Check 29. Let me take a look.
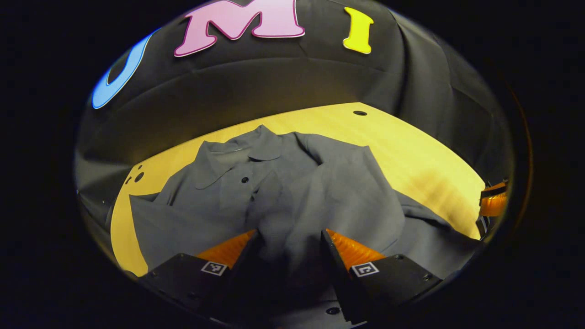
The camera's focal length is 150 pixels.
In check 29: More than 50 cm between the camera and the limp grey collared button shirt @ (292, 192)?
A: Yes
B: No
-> B
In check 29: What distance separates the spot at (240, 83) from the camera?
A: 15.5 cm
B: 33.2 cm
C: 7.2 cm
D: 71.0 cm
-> B
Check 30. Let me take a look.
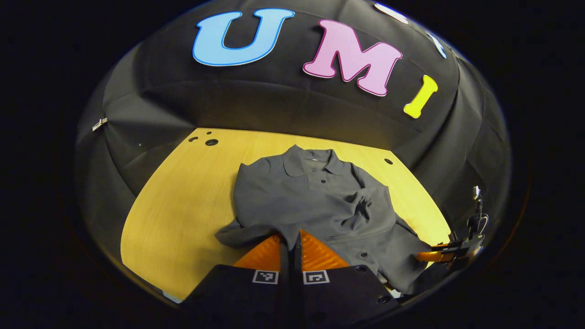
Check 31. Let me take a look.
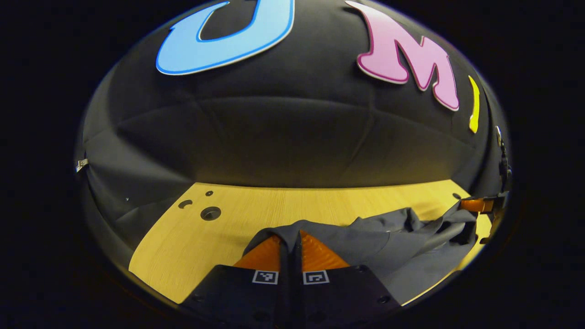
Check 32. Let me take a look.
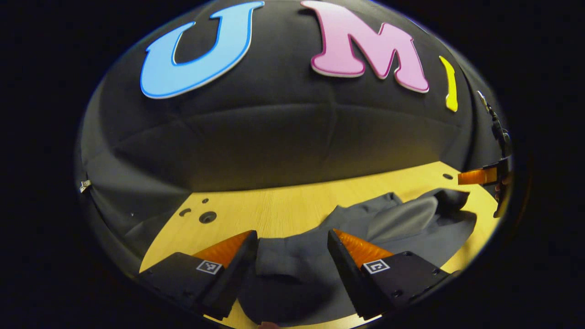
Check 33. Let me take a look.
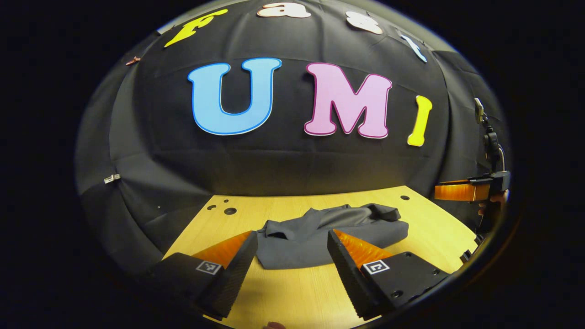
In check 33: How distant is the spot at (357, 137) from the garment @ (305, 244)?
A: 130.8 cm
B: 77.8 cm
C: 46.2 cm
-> C
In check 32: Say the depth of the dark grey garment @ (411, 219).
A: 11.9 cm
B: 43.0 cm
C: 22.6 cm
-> C
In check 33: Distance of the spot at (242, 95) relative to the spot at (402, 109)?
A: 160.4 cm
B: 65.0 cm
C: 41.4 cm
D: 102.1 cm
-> B
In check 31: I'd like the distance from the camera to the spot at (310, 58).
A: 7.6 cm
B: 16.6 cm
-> B
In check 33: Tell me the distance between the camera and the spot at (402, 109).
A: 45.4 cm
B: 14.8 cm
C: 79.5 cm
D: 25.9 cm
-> A
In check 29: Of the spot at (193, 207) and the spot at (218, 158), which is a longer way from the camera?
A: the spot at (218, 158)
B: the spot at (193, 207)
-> A
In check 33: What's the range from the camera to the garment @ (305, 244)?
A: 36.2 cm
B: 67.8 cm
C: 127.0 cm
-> A
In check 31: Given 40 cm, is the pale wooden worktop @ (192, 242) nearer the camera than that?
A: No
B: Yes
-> B
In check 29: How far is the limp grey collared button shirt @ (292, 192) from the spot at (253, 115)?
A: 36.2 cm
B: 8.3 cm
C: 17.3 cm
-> A
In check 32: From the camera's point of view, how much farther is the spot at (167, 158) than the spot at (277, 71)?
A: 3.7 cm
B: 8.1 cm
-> B
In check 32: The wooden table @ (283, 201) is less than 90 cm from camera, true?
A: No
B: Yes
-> B
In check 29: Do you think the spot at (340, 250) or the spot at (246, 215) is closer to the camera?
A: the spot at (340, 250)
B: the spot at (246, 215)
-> A
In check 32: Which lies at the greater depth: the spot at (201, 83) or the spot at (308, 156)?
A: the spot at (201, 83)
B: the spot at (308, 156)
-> B
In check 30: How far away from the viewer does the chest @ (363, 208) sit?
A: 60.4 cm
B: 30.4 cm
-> B
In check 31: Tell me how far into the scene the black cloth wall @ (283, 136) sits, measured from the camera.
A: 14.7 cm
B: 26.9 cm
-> B
